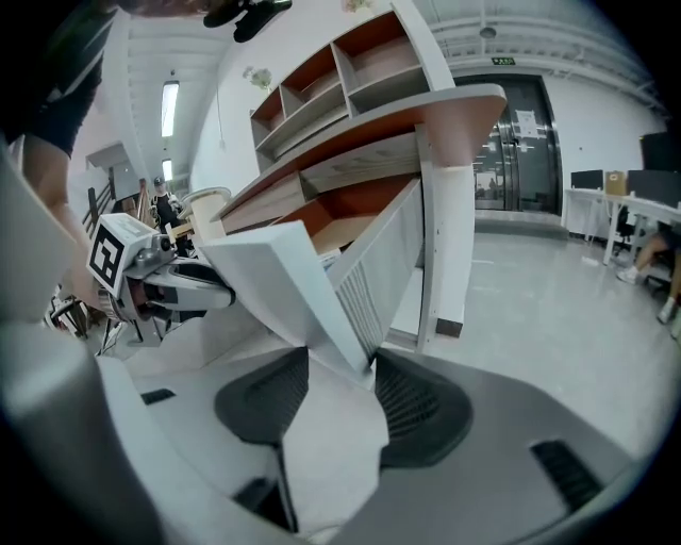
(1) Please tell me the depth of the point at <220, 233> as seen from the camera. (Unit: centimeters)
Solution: Its depth is about 117.9 cm.
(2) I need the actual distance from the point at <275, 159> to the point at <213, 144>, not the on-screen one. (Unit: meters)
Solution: Roughly 1.564 m in a straight line.
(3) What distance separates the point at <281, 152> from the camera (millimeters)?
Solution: 731 mm or so.
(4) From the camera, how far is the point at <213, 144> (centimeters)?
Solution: About 133.3 cm.
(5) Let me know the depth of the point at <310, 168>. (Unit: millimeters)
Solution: Roughly 236 mm.
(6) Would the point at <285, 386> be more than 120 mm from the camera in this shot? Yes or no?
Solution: no
